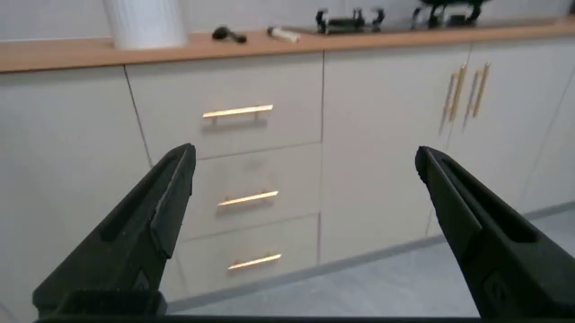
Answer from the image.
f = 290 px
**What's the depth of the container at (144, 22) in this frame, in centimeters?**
57.0cm

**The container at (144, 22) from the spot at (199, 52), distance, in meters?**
0.115m

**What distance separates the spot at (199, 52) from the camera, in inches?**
23.6in

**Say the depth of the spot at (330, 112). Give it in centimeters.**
77.8cm

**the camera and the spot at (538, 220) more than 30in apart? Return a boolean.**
true

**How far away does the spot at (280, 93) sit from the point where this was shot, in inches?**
27.8in

